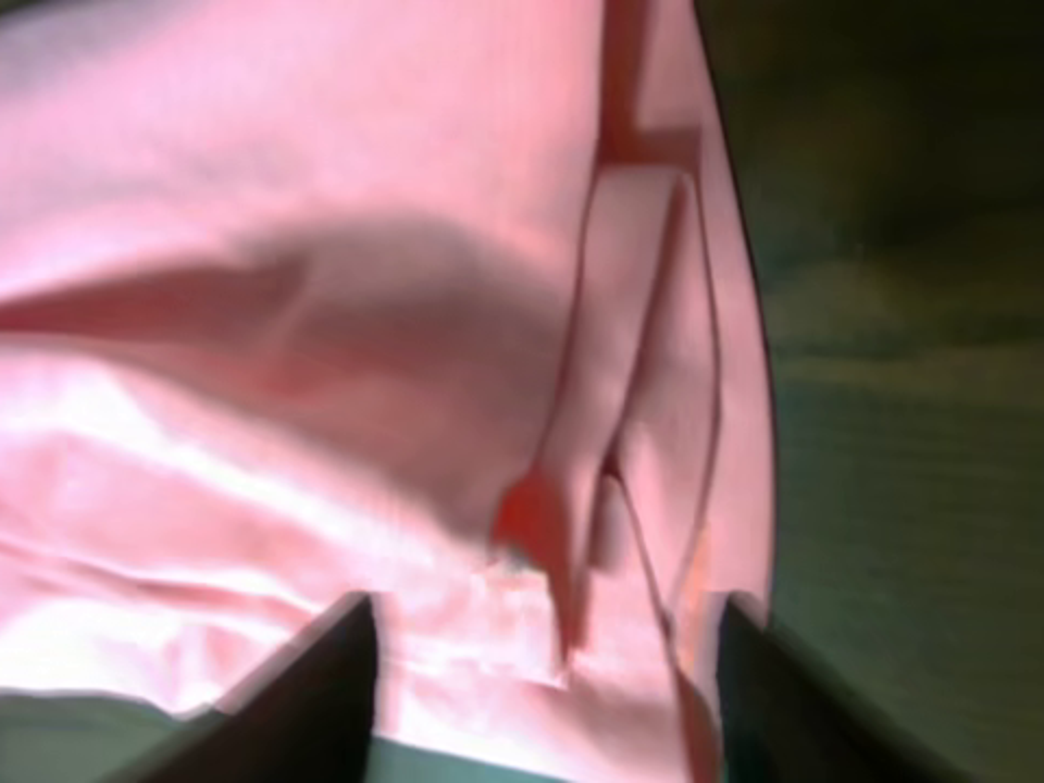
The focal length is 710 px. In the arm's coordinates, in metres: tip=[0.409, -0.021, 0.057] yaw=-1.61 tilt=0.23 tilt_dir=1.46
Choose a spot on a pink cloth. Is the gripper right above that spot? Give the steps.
Pink cloth: pixel (309, 338)
Spot straight below the gripper: (616, 437)
Gap right in the image ≈ -0.068 m
Gap up in the image ≈ 0.017 m
Image right, in the arm's axes = (cos(yaw), sin(yaw)) = (cos(-1.61), sin(-1.61)) = (-0.039, -0.999)
Image up, in the arm's axes = (-sin(yaw), cos(yaw)) = (0.999, -0.039)
Move = gap right × image right + gap up × image up = -0.068 × (-0.039, -0.999) + 0.017 × (0.999, -0.039) = (0.020, 0.067) m
New position = tip + move = (0.409, -0.021) + (0.020, 0.067) = (0.429, 0.046) m
Distance to move = √(0.020² + 0.067²) = 0.070 m
Lined up (within 0.02 m)? 0.070 ≥ 0.02, so no
